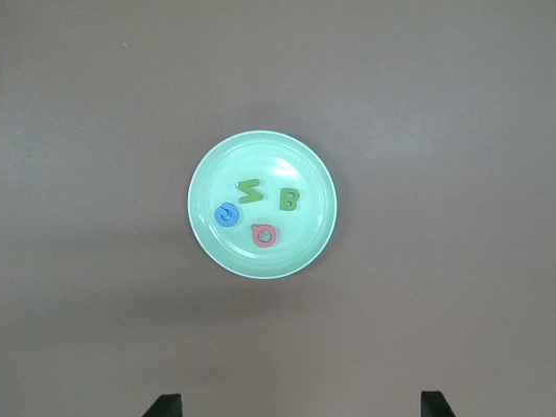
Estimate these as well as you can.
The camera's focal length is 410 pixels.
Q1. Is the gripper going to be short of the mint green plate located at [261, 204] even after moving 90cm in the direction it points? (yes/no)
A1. no

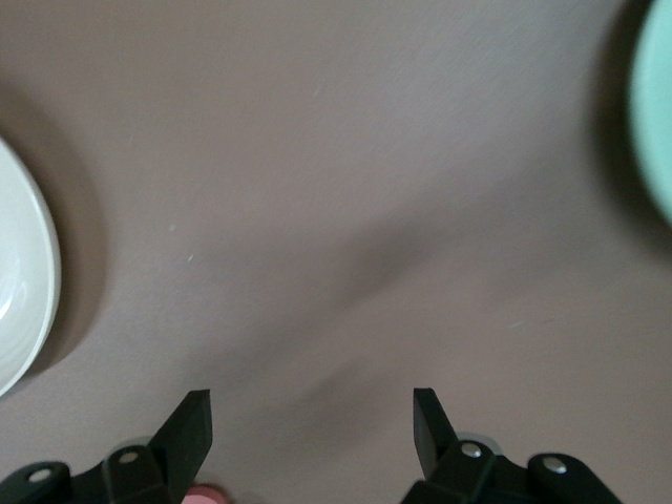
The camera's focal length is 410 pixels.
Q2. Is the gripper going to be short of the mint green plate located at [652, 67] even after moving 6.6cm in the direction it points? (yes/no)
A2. no

